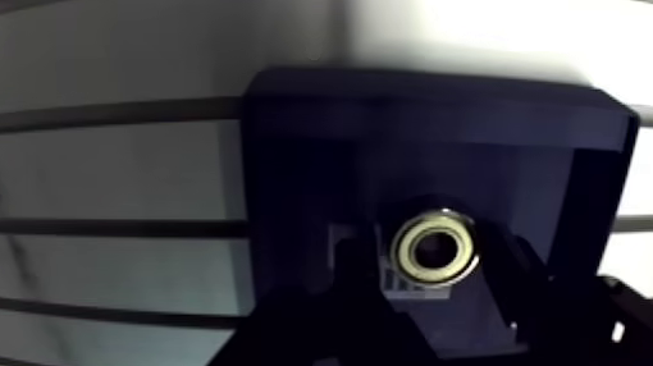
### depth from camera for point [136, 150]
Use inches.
7.0 inches

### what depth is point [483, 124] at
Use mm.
138 millimeters

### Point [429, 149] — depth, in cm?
16.8 centimeters

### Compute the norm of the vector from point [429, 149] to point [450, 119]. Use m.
0.032 meters

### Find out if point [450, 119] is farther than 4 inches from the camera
Yes

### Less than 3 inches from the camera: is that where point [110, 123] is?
No

